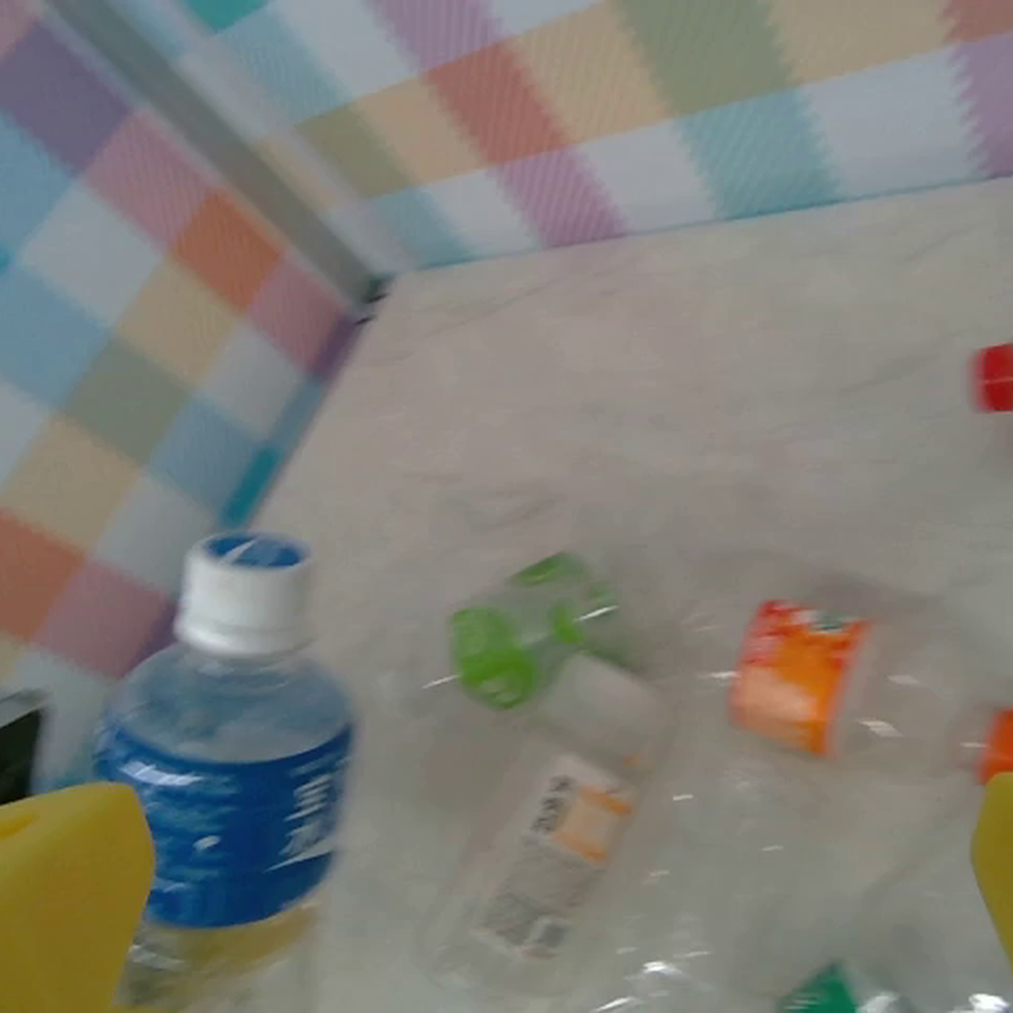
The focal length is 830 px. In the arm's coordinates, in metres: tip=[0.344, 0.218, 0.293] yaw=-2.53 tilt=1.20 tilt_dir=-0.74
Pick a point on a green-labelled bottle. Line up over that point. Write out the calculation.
Green-labelled bottle: pixel (524, 623)
Where the gripper would land: below the image
Gap right in the image ~ -0.143 m
Gap up in the image ~ 0.187 m
Image right, in the arm's axes = (cos(yaw), sin(yaw)) = (cos(-2.53), sin(-2.53)) = (-0.819, -0.574)
Image up, in the arm's axes = (-sin(yaw), cos(yaw)) = (0.574, -0.819)
Move = gap right * image right + gap up * image up = -0.143 * (-0.819, -0.574) + 0.187 * (0.574, -0.819) = (0.224, -0.071) m
New position = tip + move = (0.344, 0.218) + (0.224, -0.071) = (0.568, 0.147) m
Distance to move = sqrt(0.224**2 + (-0.071)**2) = 0.235 m
Lined up to begin with (within 0.02 m)? 0.235 >= 0.02, so no
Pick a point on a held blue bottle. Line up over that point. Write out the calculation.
Held blue bottle: pixel (231, 781)
Where the gripper would land: below the image
Gap right in the image ~ -0.116 m
Gap up in the image ~ 0.044 m
Image right, in the arm's axes = (cos(yaw), sin(yaw)) = (cos(-2.53), sin(-2.53)) = (-0.819, -0.574)
Image up, in the arm's axes = (-sin(yaw), cos(yaw)) = (0.574, -0.819)
Move = gap right * image right + gap up * image up = -0.116 * (-0.819, -0.574) + 0.044 * (0.574, -0.819) = (0.120, 0.031) m
New position = tip + move = (0.344, 0.218) + (0.120, 0.031) = (0.464, 0.249) m
Distance to move = sqrt(0.120**2 + 0.031**2) = 0.124 m
Lined up to begin with (within 0.02 m)? 0.124 >= 0.02, so no
